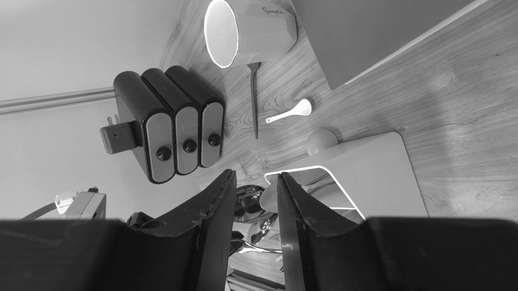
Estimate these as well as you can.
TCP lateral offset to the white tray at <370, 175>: 11.0 cm right
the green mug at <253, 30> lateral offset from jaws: 0.3 cm left
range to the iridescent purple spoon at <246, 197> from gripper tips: 14.3 cm
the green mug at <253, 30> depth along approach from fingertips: 22.0 cm
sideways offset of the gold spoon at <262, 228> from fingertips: 0.9 cm right
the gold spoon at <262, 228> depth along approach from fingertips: 3.3 cm
